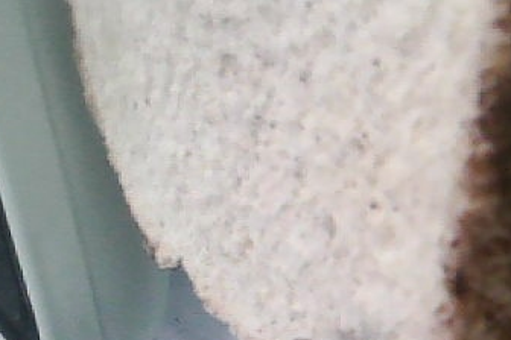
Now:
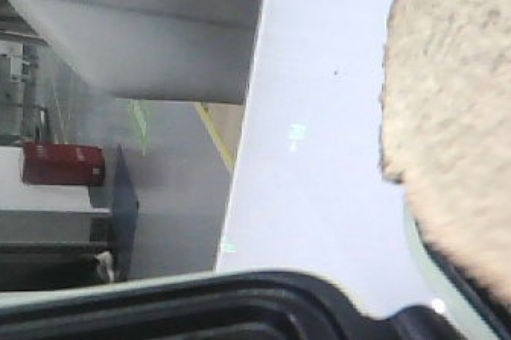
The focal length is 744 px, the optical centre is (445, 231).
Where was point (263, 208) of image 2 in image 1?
out of view
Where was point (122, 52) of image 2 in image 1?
out of view
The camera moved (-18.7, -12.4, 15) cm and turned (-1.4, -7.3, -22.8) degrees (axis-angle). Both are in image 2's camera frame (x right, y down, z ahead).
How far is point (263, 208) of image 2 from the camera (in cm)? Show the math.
Match in image 1: out of view, so can't triangulate
Estimated depth: about 54.7 cm
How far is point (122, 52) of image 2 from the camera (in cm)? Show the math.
Match in image 1: out of view, so can't triangulate
Estimated depth: about 114.5 cm
